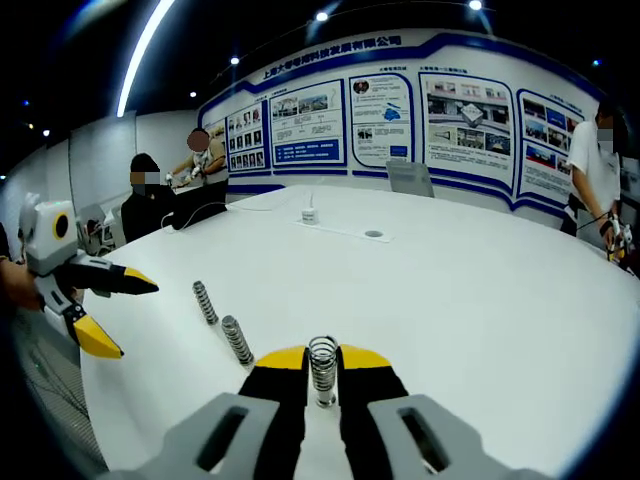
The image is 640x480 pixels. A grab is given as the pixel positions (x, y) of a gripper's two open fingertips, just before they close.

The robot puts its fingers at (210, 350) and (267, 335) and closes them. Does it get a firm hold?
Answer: Yes

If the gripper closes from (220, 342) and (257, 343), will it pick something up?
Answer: Yes

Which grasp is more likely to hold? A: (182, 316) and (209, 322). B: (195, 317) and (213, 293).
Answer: B

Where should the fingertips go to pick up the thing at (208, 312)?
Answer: [[192, 303], [219, 306]]

